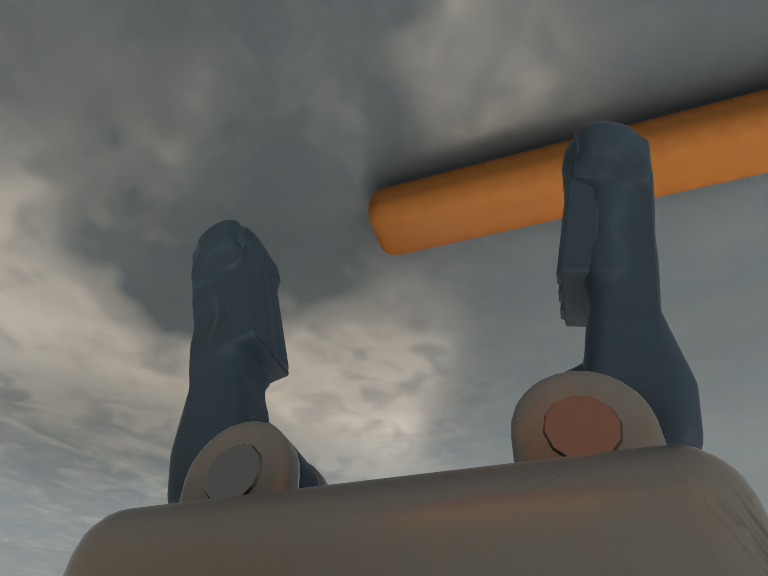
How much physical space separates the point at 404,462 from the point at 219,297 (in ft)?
1.15

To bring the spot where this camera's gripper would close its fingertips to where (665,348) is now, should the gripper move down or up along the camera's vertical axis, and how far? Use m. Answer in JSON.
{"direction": "down", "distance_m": 0.027}

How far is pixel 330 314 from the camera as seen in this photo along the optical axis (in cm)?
28.6

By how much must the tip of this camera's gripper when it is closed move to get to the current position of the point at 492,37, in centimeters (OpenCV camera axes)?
(3.3, -7.0, 5.5)

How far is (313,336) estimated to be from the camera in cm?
30.1

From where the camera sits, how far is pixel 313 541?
0.158ft

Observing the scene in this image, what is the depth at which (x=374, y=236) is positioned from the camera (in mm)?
243

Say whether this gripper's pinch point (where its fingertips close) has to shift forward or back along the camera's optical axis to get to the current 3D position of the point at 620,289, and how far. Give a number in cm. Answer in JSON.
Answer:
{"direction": "back", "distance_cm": 4.4}

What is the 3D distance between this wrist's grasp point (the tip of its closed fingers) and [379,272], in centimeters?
14.0

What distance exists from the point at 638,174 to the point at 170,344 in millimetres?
288

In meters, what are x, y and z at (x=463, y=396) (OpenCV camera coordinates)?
(0.056, 0.076, 0.346)

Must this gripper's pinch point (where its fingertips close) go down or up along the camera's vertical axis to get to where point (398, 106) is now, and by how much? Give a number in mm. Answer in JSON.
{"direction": "up", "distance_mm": 53}

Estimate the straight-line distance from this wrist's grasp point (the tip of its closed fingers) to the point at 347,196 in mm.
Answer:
110

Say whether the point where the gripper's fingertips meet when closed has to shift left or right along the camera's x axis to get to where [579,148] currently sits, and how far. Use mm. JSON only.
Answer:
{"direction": "right", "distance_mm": 34}

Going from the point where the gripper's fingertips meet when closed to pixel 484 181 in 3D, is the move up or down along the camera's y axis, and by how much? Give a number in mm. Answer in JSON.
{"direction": "up", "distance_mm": 24}

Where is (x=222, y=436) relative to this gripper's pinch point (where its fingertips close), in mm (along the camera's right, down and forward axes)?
(-31, 43, -42)

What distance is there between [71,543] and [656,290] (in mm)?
734

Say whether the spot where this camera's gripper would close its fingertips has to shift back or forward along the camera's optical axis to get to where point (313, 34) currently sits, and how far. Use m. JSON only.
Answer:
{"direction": "forward", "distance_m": 0.055}

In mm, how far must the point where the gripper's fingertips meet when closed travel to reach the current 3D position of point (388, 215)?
87

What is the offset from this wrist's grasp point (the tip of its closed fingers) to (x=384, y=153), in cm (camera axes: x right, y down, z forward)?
(-0.5, -3.8, 8.9)
